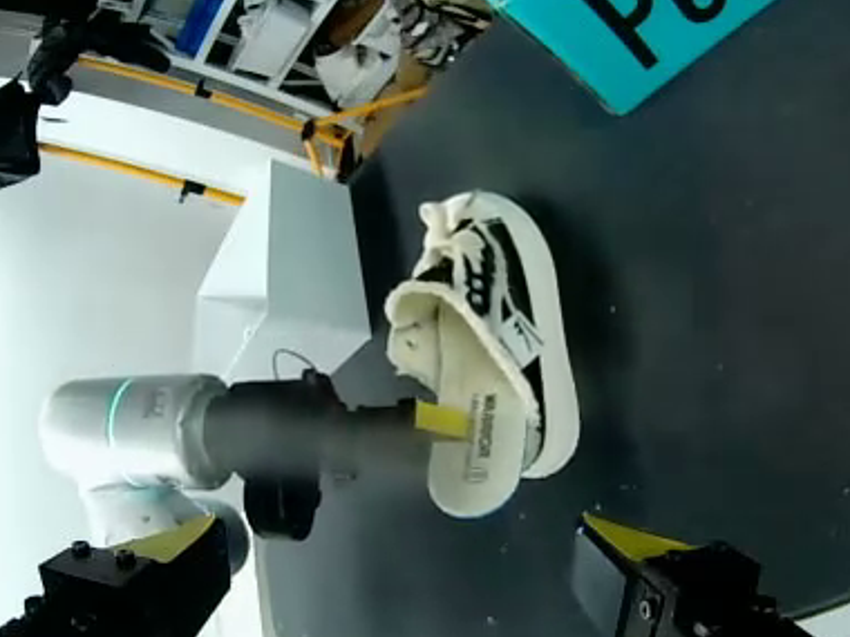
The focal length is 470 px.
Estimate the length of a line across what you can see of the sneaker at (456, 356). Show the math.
Actual size ≈ 12.9 cm
Opposite edges: (397, 367), (564, 338)
Apparent size = √((564 - 397)² + (367 - 338)²) = 169 px
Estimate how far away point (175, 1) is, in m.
1.87
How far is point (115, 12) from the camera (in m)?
1.63
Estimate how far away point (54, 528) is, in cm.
116.3
